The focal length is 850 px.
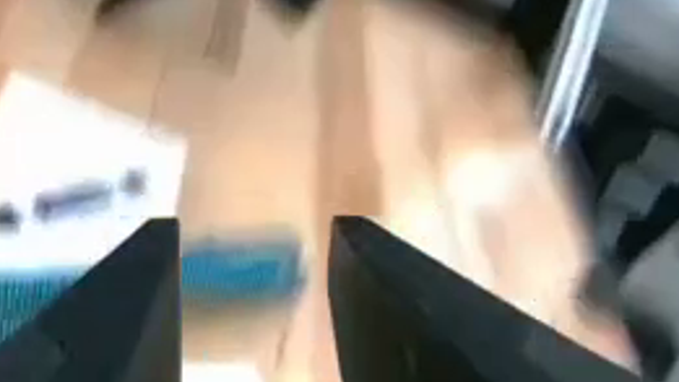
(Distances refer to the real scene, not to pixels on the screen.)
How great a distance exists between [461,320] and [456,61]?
23.31 inches

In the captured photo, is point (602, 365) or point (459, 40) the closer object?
point (602, 365)

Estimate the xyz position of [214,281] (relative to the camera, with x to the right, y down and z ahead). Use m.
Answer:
(-0.050, 0.036, 0.334)

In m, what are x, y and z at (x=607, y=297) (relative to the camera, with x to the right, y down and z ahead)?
(0.143, 0.057, 0.500)

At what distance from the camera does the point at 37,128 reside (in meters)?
0.34

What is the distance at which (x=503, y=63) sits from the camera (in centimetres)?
70.1

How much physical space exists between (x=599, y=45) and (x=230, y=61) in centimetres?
37.8

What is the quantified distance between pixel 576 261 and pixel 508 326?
462mm

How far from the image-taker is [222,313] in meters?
0.34

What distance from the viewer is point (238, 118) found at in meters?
0.45

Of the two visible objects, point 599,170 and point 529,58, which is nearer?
point 529,58

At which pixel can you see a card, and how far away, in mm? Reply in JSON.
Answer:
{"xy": [58, 196], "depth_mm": 323}

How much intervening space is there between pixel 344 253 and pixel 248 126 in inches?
13.98

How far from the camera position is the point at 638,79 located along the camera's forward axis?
2.478 feet

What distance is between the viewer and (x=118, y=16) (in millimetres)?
457

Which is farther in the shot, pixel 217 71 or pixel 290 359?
pixel 217 71

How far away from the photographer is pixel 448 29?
696 mm

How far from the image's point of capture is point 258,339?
0.35 m
